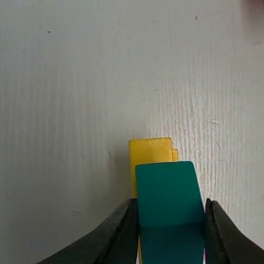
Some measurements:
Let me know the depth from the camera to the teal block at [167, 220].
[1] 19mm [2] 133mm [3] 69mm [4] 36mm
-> 2
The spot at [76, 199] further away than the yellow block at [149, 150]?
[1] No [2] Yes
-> 2
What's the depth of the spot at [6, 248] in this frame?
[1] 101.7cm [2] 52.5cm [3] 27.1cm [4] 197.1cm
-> 3
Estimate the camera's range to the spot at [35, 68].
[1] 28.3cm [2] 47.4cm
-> 1
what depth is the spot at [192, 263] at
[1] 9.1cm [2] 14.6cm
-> 2
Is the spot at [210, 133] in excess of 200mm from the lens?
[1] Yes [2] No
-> 1
